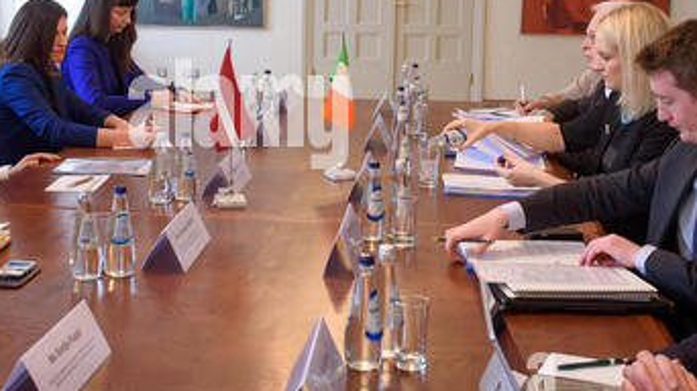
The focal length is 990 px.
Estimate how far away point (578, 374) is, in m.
1.60
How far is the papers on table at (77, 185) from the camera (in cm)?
302.5
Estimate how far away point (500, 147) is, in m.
3.57
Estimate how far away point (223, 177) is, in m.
2.85
